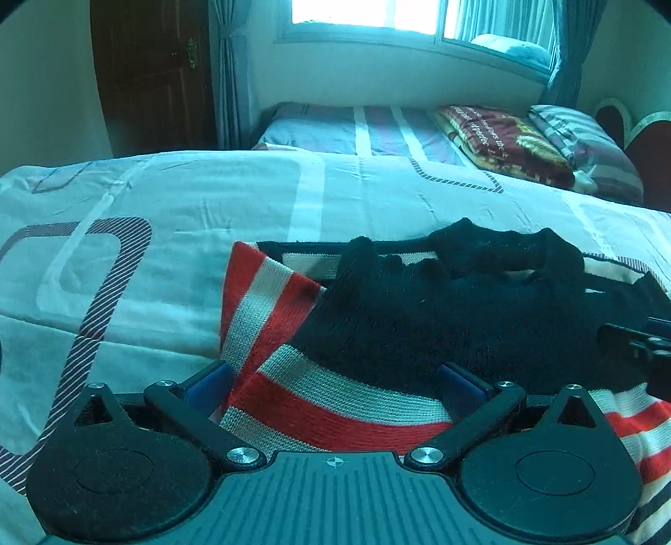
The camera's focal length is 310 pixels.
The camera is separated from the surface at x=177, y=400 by 3.2 inches.
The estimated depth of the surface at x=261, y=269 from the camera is 6.8 inches.
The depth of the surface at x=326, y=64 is 53.1 inches.
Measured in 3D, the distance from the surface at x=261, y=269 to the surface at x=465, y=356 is 4.7 inches.
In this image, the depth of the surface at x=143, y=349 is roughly 6.3 inches.
